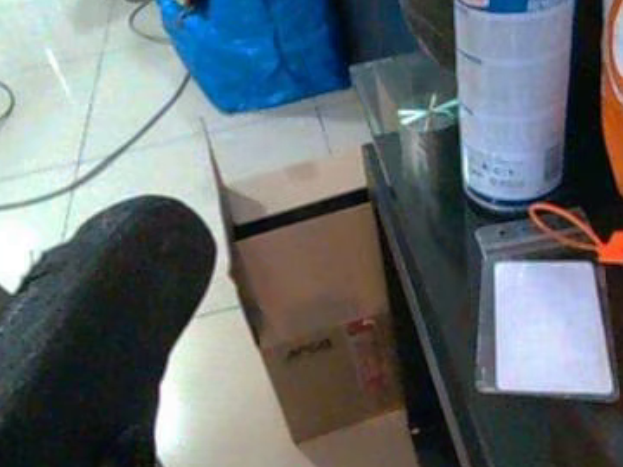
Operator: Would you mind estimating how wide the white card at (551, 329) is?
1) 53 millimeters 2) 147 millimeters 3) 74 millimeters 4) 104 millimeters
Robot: 1
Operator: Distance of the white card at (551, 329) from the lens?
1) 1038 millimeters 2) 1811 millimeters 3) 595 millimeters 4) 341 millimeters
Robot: 4
